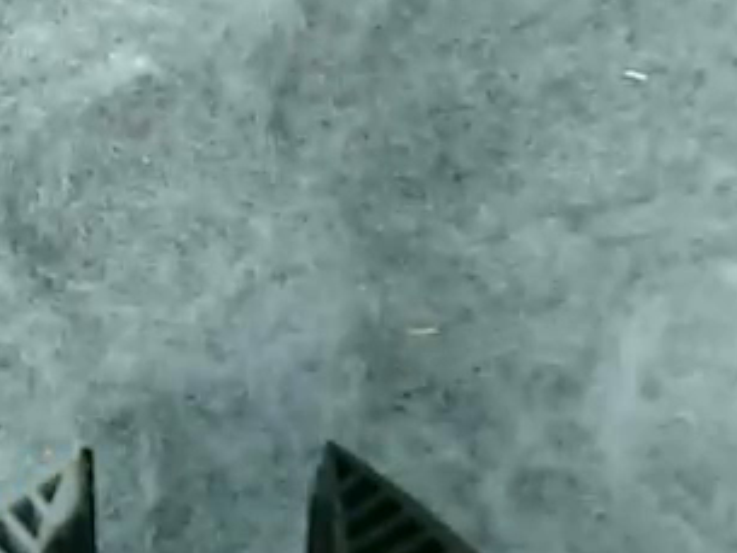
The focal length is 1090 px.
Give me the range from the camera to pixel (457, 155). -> 16.4cm, roughly.
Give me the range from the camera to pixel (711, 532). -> 15.2cm, roughly.
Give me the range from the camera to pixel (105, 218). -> 15.7cm, roughly.
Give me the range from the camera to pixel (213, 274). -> 15.6cm, roughly.
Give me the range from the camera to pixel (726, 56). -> 16.8cm, roughly.
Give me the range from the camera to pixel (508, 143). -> 16.5cm, roughly.
